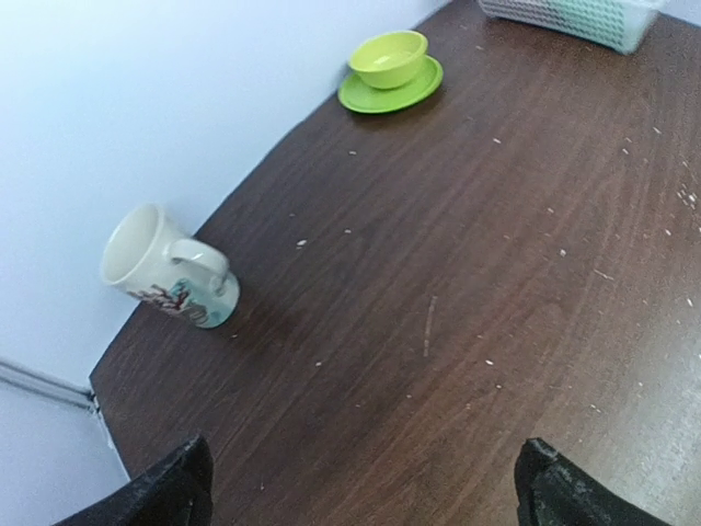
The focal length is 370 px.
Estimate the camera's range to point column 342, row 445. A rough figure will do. 29 centimeters
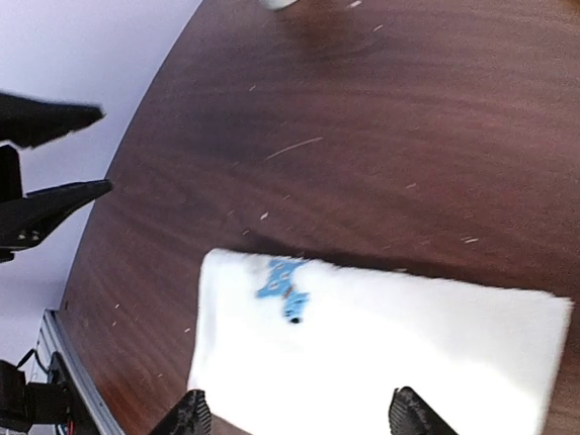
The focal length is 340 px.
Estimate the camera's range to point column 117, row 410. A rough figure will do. 32 centimeters
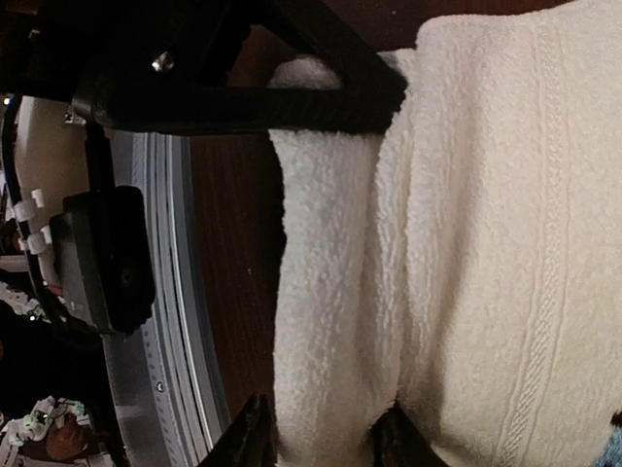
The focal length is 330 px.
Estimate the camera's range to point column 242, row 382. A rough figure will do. 16 centimeters
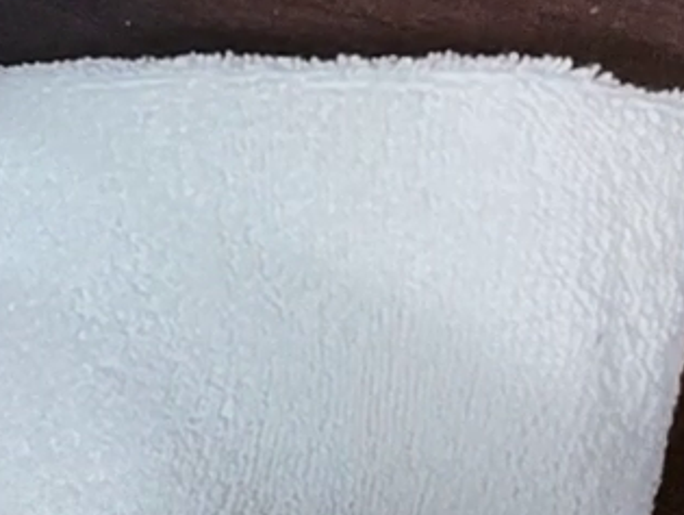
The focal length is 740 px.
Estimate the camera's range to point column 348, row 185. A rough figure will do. 11 centimeters
